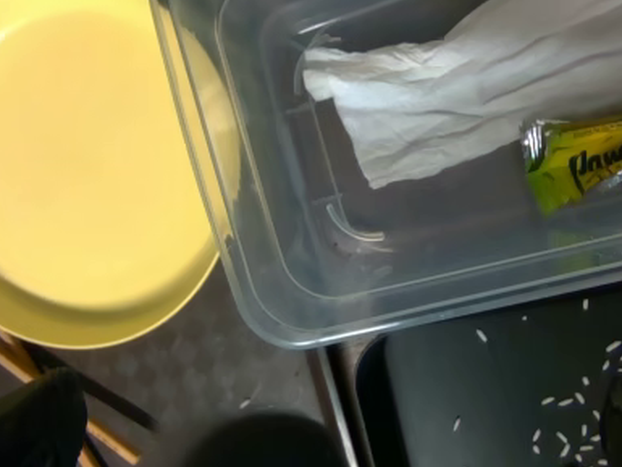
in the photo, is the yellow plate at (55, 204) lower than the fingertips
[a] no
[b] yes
[a]
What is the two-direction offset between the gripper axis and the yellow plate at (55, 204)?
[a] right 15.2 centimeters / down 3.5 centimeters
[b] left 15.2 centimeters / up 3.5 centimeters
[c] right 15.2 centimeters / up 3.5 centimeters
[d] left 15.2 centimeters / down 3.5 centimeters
[d]
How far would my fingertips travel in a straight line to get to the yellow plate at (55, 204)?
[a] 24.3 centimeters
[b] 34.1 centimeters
[a]
